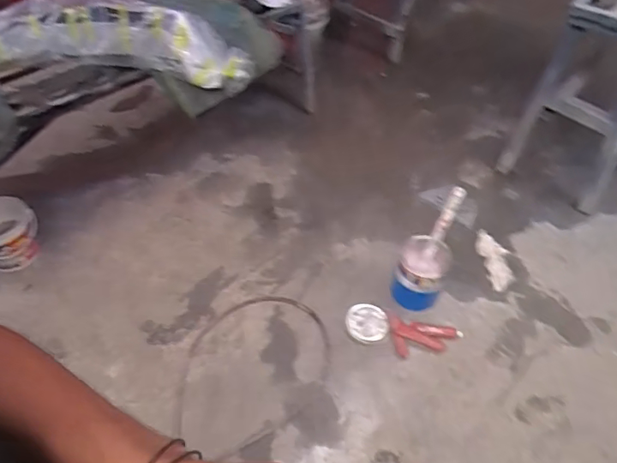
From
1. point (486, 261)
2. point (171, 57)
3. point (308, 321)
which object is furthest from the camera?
point (486, 261)

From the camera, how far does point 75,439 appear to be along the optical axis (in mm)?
350

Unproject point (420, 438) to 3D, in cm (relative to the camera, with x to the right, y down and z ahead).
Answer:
(29.6, 54.7, 136.5)

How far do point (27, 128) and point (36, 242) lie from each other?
40.0 centimetres

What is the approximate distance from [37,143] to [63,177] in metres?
0.165

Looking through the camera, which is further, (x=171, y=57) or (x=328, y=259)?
(x=328, y=259)

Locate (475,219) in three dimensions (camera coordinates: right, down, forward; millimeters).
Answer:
(584, -44, 1809)

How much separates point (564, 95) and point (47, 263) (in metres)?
1.664

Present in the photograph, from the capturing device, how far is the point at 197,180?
180.1 cm

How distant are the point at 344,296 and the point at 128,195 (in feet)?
2.491

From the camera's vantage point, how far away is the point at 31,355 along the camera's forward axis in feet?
1.255

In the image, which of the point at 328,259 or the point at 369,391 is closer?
the point at 369,391

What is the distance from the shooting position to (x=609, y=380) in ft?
4.798

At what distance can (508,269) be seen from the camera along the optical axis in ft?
5.583

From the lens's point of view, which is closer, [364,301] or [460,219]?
[364,301]

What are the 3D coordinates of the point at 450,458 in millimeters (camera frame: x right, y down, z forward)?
(369, 590, 1345)

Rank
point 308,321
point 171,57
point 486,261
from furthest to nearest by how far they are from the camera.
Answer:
point 486,261, point 308,321, point 171,57

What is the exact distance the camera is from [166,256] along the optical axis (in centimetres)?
159.0

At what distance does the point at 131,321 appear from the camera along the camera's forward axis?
4.913ft

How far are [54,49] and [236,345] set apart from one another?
931 mm

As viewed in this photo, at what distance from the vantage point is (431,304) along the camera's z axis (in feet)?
5.145

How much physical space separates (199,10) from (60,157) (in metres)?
0.730

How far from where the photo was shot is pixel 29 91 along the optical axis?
128.2 centimetres
